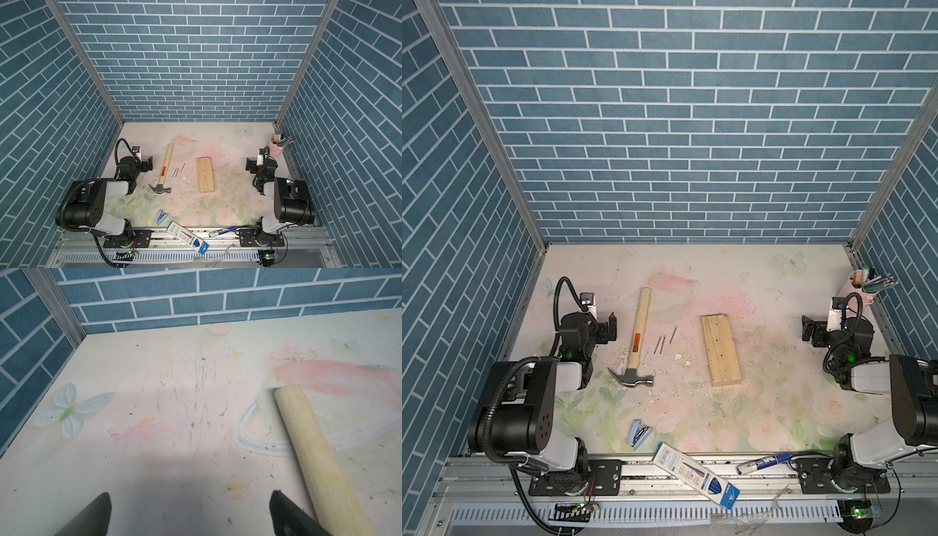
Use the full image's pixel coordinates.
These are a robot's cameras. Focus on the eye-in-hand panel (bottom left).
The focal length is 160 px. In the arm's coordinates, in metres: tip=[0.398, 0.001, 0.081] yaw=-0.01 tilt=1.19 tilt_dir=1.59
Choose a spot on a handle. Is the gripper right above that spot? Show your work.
Handle: pixel (314, 447)
Spot straight below the gripper: (194, 515)
Error right in the image ≈ 0.121 m
Error up in the image ≈ 0.049 m
Image right, in the arm's axes = (cos(yaw), sin(yaw)) = (cos(-0.01), sin(-0.01)) = (1.000, -0.010)
Image up, in the arm's axes = (-sin(yaw), cos(yaw)) = (0.010, 1.000)
Move = error right × image right + error up × image up = 0.121 × (1.000, -0.010) + 0.049 × (0.010, 1.000) = (0.121, 0.048) m
Target = tip + move = (0.398, 0.001) + (0.121, 0.048) = (0.519, 0.049) m
Length of the move = √(0.121² + 0.048²) = 0.130 m
Lined up (within 0.02 m)? 0.130 ≥ 0.02, so no
